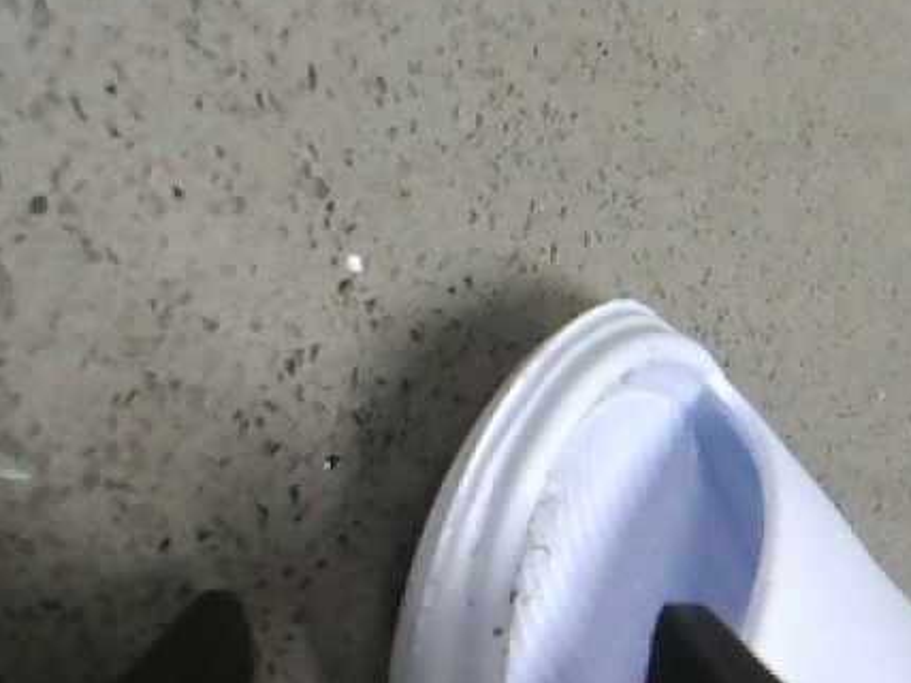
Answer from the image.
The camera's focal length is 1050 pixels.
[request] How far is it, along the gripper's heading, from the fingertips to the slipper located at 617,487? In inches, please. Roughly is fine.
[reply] 2 inches
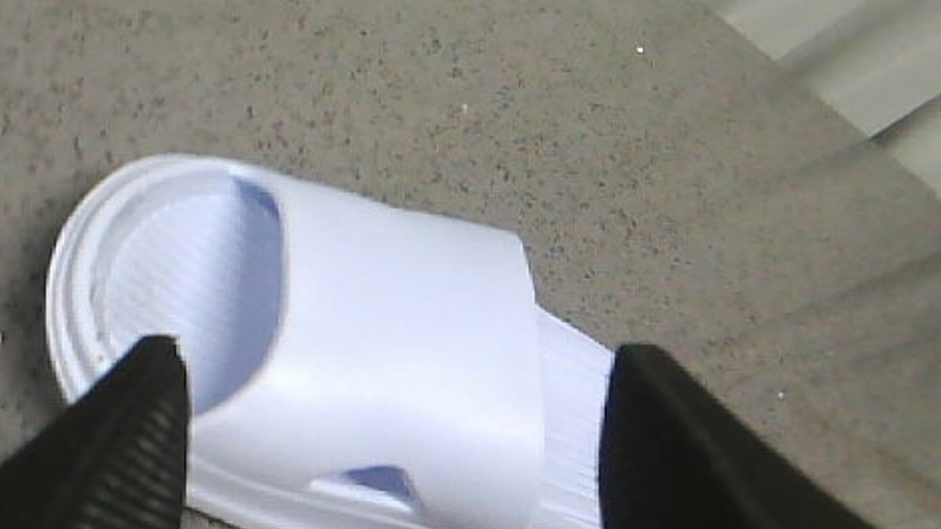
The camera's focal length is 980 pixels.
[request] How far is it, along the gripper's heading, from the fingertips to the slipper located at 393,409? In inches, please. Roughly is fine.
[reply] 4 inches
